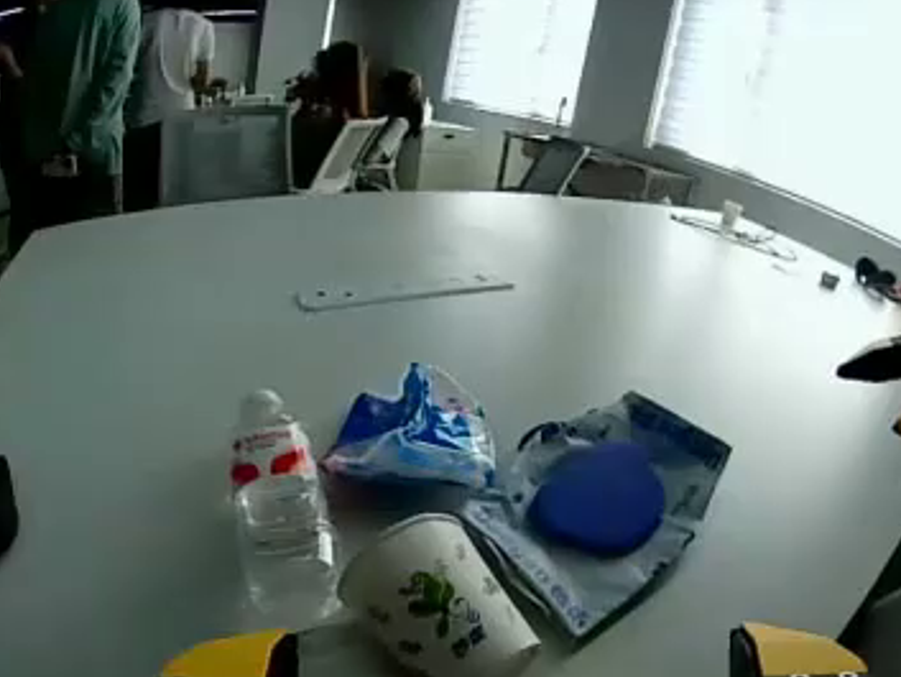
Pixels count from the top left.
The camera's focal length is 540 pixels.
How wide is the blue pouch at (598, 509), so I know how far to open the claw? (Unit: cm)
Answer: 8.3
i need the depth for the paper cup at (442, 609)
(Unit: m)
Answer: 0.219
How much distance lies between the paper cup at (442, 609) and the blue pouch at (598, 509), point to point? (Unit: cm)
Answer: 15.2
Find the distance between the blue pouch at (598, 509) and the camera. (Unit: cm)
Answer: 34.3
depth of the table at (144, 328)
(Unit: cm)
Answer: 47.4
